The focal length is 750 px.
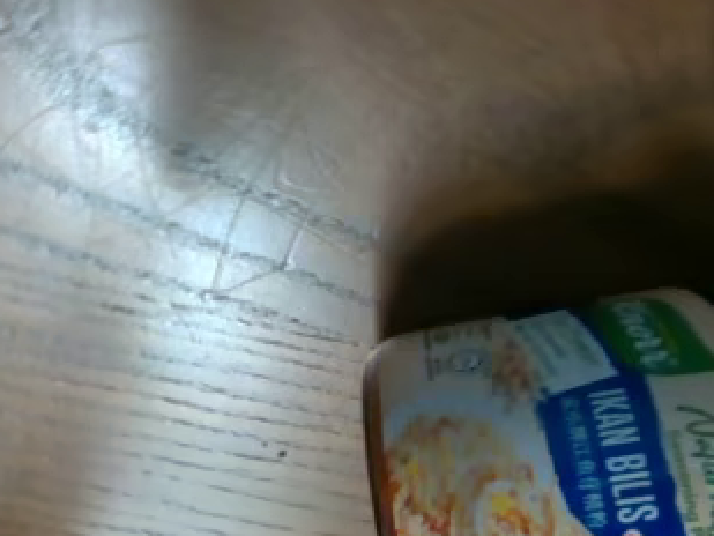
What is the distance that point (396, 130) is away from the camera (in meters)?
0.136

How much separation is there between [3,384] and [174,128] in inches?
2.91

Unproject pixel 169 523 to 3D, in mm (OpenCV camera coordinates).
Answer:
(-48, 65, 188)

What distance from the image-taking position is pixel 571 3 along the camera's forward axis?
0.125 m

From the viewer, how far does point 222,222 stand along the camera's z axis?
0.144 meters

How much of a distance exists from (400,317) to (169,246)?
0.049 metres

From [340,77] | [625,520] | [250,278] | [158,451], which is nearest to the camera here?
[625,520]

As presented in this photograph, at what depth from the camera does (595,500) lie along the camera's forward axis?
4.18 inches

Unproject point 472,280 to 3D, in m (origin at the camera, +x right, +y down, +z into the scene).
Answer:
(0.023, 0.003, 0.153)

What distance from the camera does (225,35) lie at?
0.126 metres

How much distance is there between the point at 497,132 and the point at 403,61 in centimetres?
2.2

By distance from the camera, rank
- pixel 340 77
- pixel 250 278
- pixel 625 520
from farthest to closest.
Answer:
1. pixel 250 278
2. pixel 340 77
3. pixel 625 520

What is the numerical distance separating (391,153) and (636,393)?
59mm

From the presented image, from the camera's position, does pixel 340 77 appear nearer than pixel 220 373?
Yes

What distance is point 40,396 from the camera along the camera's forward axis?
164mm

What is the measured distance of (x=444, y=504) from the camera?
11.0 cm

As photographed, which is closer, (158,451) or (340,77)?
(340,77)

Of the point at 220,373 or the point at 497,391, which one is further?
the point at 220,373

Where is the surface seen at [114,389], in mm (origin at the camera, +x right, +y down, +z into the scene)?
(-54, 27, 164)

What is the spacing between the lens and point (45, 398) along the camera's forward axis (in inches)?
6.48

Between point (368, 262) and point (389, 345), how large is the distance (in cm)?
2.2

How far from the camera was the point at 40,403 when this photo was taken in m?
0.165

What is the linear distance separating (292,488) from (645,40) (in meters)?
0.126
